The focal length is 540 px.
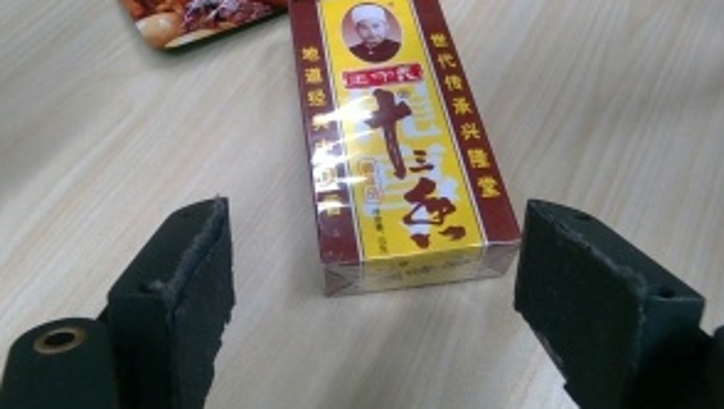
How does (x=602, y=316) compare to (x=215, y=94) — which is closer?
(x=602, y=316)

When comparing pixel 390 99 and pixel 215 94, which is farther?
pixel 215 94

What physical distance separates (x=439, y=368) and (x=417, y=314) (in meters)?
0.018

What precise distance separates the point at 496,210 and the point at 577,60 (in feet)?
0.339

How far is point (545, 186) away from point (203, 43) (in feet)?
0.500

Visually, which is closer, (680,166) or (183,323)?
(183,323)

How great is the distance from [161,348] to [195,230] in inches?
0.91

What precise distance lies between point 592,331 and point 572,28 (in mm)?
190

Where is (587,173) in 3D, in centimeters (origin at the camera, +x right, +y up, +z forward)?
(8.1, 1.1, 19.8)

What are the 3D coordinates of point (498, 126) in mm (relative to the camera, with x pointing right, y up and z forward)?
(52, 30, 208)

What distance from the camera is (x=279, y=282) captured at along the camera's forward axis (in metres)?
0.172

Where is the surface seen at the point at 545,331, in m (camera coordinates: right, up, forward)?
(0.033, -0.023, 0.098)

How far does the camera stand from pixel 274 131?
0.204m

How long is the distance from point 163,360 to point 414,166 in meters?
0.113

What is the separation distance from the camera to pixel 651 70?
0.225 m

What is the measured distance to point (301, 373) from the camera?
0.158m

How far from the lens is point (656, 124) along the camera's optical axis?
21.1 centimetres

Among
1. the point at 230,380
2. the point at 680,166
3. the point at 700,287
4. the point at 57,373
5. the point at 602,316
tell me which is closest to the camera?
the point at 57,373

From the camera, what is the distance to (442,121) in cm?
17.8

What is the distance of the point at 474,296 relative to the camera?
17.2 centimetres

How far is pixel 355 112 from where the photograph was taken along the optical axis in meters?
0.179

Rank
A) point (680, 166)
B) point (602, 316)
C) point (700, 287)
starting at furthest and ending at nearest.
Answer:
point (680, 166) → point (700, 287) → point (602, 316)

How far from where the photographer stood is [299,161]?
0.197m
